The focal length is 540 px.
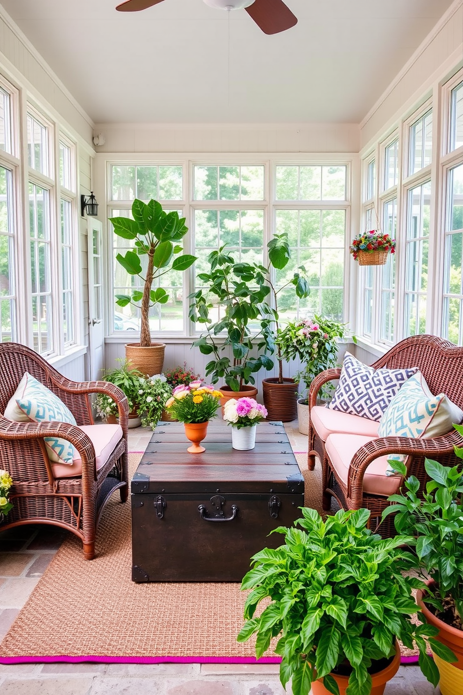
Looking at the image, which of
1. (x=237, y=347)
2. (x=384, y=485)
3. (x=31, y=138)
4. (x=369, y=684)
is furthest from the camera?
(x=237, y=347)

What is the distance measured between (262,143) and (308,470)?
12.2ft

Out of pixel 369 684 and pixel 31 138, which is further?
pixel 31 138

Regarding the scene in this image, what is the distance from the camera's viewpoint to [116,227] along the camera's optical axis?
550 centimetres

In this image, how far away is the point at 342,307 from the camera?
6273 millimetres

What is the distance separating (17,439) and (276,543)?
53.1 inches

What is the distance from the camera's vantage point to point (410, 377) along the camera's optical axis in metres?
3.40

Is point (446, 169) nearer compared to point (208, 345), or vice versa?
point (446, 169)

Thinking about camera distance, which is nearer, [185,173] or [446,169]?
[446,169]

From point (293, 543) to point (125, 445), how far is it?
204 cm

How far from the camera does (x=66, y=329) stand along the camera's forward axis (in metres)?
5.30

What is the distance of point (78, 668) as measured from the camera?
1.97 metres

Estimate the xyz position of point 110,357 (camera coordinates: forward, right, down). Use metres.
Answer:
(6.29, -1.41, 0.11)

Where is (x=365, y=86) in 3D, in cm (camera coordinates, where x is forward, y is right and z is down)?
(480, 118, -231)

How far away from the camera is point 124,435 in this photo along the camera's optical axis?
11.5 feet

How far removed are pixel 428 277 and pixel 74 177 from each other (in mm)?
3508

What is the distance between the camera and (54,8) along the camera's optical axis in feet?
11.3

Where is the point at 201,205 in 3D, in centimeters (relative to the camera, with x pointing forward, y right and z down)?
(613, -33, -160)

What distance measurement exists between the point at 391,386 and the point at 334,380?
2945mm

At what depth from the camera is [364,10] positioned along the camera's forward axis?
11.4ft

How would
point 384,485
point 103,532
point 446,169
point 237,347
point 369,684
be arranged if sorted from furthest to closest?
point 237,347 → point 446,169 → point 103,532 → point 384,485 → point 369,684

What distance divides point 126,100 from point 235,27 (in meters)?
1.89

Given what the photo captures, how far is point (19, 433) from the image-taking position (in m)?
2.63
